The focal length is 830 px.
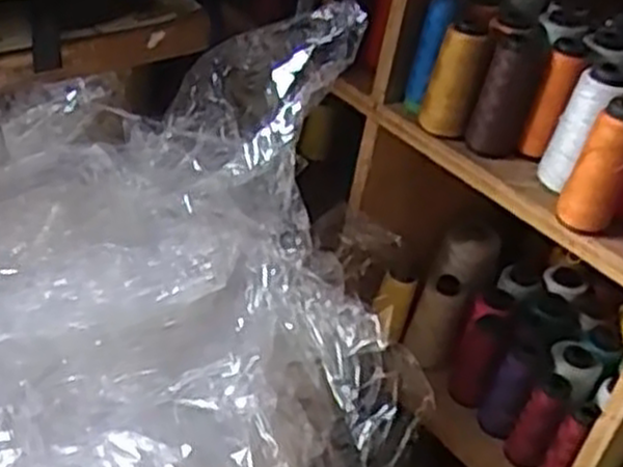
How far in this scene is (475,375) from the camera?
0.97 m

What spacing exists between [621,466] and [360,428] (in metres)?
0.29

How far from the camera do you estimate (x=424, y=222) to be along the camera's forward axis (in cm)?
102.6

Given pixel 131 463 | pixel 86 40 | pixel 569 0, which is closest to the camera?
pixel 131 463

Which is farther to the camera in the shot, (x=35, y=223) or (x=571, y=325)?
(x=571, y=325)

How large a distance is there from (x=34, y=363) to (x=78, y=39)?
308 mm

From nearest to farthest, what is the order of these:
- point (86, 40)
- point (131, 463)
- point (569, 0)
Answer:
point (131, 463) < point (86, 40) < point (569, 0)

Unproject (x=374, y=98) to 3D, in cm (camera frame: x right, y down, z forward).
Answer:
(6.4, -14.1, 87.6)

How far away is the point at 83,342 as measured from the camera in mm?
722

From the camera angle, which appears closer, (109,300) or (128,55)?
(109,300)

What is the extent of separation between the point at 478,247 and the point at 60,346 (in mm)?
552

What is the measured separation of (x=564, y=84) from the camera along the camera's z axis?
77.0 centimetres

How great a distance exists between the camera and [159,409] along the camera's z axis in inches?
28.64

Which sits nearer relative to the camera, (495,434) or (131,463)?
(131,463)

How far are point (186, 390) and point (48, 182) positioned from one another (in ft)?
0.75

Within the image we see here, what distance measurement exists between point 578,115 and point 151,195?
37.2cm

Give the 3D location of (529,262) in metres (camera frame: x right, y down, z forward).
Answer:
(0.262, 0.034, 1.063)

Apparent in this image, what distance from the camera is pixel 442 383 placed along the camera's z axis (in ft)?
3.34

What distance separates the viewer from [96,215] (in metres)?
0.74

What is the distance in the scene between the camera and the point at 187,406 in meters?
0.73

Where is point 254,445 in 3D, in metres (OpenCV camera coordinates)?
(-0.050, 0.184, 0.725)

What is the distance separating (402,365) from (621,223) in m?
0.22

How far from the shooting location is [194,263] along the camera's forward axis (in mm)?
726
